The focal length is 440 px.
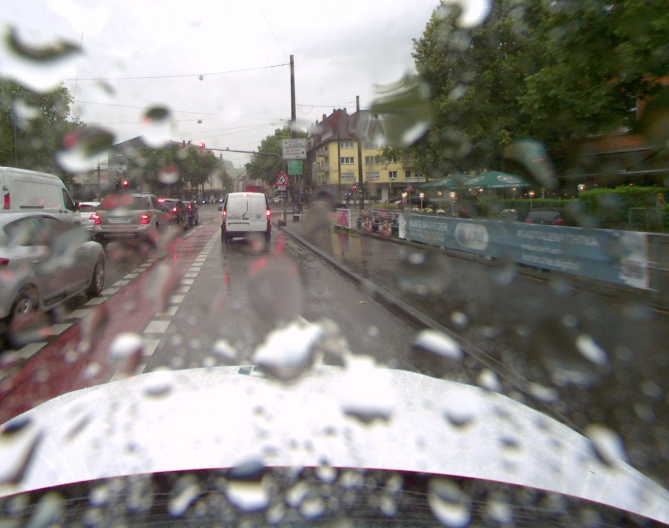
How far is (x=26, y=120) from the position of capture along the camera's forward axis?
49.2 metres

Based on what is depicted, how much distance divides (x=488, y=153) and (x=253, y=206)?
81.9 feet

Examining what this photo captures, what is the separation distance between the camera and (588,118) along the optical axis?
11.5m

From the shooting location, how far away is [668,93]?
35.5ft

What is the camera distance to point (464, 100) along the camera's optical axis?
103 feet

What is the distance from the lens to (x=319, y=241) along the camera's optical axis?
1280 inches

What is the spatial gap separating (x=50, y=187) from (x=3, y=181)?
254cm

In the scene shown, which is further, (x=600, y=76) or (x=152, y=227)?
(x=152, y=227)

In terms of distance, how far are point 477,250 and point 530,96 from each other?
4936 mm

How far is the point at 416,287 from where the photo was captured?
719 centimetres

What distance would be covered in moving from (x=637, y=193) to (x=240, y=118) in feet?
78.7

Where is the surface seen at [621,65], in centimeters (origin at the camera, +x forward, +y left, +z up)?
(964, -583, 409)

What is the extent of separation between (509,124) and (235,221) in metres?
24.4

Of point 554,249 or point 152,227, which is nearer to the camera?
point 554,249

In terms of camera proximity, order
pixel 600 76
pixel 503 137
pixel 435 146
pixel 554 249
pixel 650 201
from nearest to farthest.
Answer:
1. pixel 554 249
2. pixel 600 76
3. pixel 650 201
4. pixel 503 137
5. pixel 435 146

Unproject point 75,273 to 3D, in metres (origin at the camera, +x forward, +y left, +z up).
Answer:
(5.73, 3.59, -0.15)

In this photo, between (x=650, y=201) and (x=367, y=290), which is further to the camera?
(x=650, y=201)

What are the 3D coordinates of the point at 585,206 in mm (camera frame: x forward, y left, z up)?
(26420, -13402, 3292)

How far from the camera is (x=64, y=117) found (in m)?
53.7

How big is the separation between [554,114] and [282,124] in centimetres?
2226

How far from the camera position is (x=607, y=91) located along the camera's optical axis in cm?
1079

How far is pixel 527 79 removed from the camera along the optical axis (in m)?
11.3

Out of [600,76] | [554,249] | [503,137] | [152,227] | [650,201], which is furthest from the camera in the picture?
[503,137]
